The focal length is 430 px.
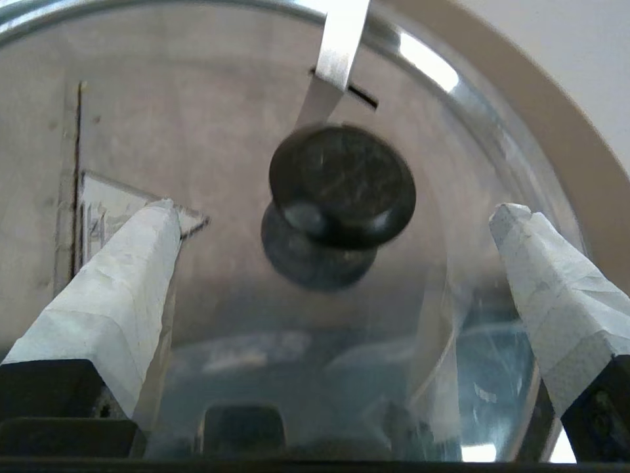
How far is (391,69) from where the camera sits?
0.197 m

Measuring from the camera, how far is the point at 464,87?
0.629 feet

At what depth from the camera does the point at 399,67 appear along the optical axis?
19.8 centimetres

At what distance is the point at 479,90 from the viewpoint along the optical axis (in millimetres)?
190
